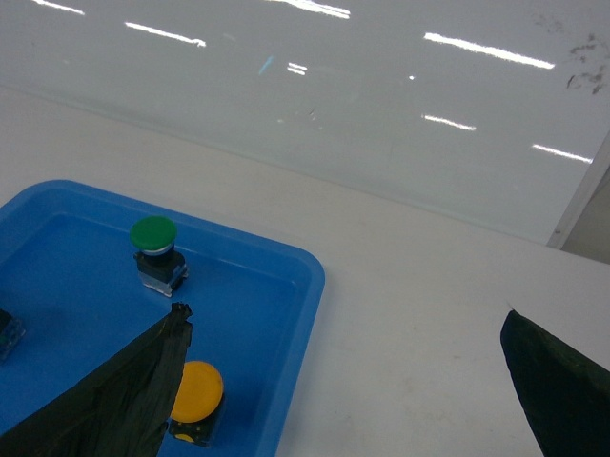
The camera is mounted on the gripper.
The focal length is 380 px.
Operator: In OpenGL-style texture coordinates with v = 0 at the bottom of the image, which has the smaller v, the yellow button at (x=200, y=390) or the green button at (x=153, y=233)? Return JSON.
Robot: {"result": "the yellow button"}
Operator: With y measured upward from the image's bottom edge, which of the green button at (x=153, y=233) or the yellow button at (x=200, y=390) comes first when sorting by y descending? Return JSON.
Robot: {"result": "the green button"}
